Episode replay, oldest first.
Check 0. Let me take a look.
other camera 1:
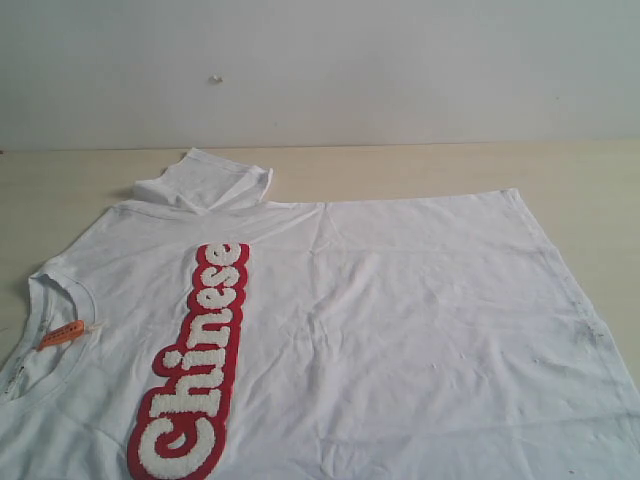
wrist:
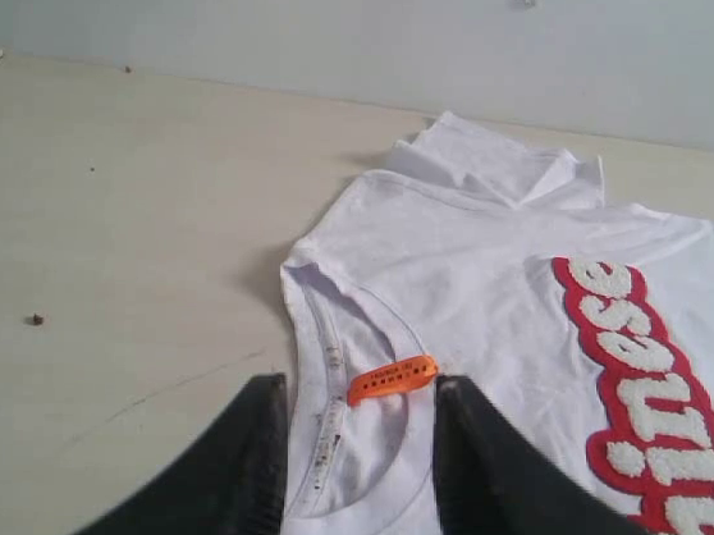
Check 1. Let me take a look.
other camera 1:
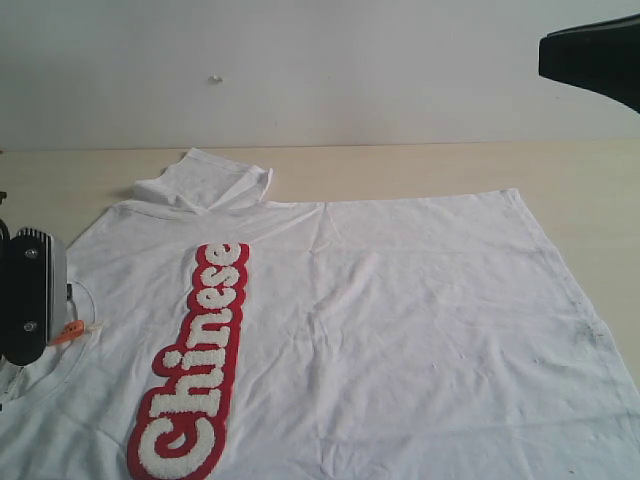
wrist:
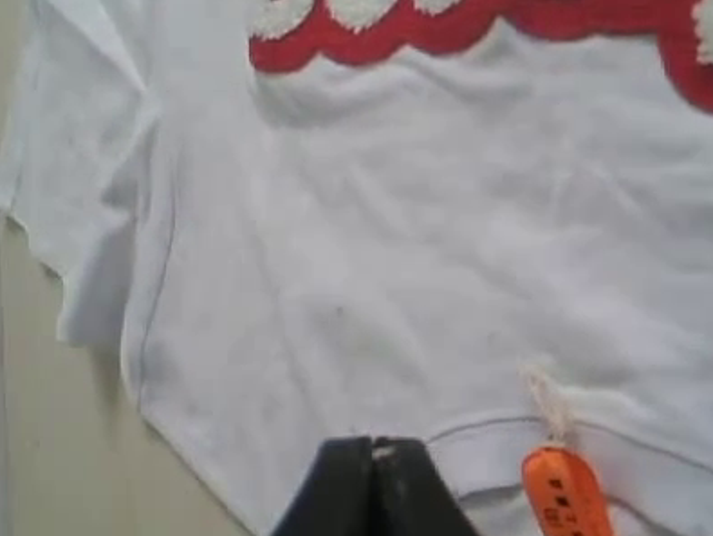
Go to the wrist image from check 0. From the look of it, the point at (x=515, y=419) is 34.5cm from the camera.
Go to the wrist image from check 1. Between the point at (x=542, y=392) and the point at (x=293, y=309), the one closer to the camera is the point at (x=542, y=392).
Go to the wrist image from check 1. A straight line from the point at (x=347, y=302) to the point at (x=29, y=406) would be 29.0cm long.
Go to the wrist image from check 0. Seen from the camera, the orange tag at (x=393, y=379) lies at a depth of 33.8cm.
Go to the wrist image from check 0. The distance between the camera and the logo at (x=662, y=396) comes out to 37.1cm.
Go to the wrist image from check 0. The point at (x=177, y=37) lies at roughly 64.1cm from the camera.
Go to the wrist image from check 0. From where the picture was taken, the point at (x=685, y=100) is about 66.5cm away.
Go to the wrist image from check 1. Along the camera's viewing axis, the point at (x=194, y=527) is 38.4cm out.
